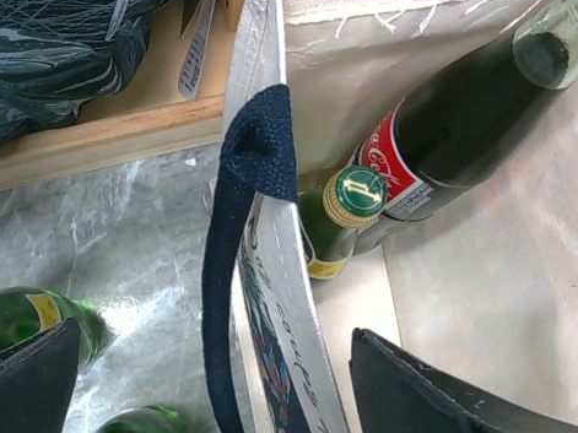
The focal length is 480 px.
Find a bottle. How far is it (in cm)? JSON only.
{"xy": [446, 139], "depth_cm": 22.1}
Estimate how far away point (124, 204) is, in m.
0.398
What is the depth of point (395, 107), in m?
0.256
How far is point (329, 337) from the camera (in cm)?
39.8
